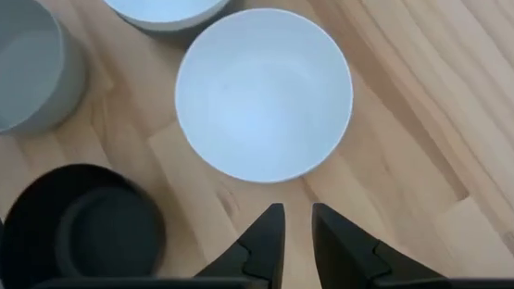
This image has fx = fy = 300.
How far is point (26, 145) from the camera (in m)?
0.36
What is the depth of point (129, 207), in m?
0.34
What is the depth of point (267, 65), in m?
0.33
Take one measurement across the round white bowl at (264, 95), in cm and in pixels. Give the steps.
True span ≈ 15.7 cm
Edge pixels: (176, 95), (352, 95)
Span in pixels = 352 − 176 = 176 px
